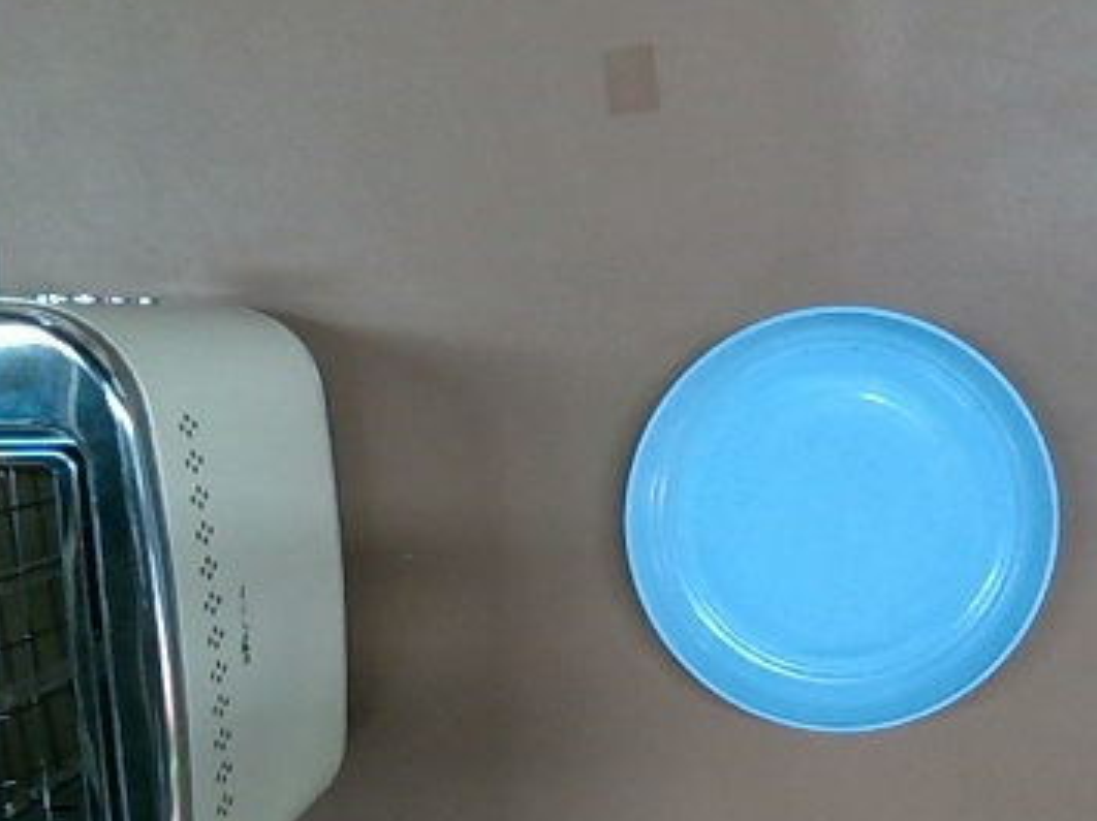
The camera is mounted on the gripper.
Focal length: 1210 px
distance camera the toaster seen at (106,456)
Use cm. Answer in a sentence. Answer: The distance between the lens and the toaster seen at (106,456) is 40.2 centimetres.
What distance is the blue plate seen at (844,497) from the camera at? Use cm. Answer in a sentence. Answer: The distance from the camera to the blue plate seen at (844,497) is 56.6 centimetres.
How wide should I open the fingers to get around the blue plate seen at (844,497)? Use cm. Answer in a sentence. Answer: To fit around the blue plate seen at (844,497), the fingers should spread 19.9 centimetres.
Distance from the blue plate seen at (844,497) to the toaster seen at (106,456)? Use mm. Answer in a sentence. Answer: The Euclidean distance from the toaster seen at (106,456) to the blue plate seen at (844,497) measures 312 millimetres.
